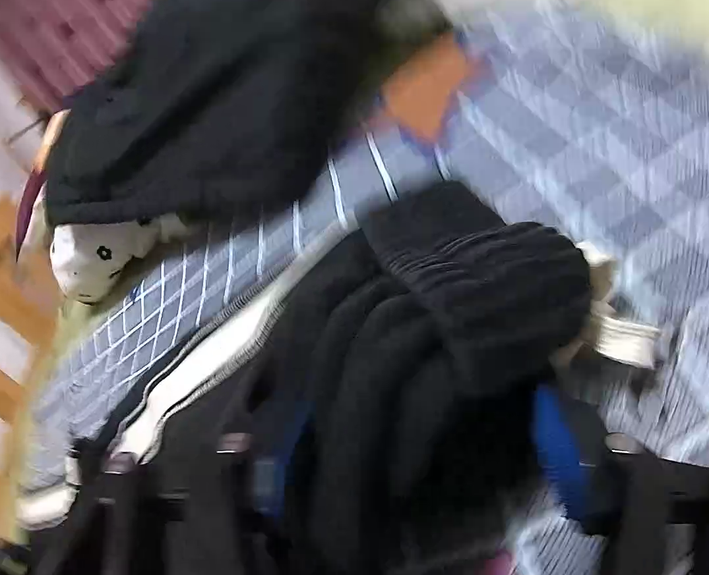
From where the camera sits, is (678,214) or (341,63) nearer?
(678,214)

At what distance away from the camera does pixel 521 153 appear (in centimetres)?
23.6

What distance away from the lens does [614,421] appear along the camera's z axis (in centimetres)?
11.7

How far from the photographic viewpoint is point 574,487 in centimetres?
6.9

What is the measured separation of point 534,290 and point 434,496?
0.089 metres

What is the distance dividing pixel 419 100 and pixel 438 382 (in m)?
0.313

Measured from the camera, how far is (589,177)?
18.7 cm

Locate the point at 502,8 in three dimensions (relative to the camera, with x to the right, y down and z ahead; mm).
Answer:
(174, -357, 404)

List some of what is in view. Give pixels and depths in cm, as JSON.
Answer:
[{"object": "bunched black elastic waistband", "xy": [473, 273], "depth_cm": 11.5}]

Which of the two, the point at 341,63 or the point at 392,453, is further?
the point at 341,63

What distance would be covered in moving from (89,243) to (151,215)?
23.0 centimetres

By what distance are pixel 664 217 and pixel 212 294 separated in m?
0.362

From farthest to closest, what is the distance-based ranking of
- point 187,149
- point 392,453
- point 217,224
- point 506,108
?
point 217,224 > point 187,149 > point 506,108 > point 392,453

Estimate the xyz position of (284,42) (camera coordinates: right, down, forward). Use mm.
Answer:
(-74, -223, 326)

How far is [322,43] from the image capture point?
326 mm

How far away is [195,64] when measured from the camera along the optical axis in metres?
0.355

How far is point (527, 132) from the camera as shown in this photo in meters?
0.244

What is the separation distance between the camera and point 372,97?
1.369ft
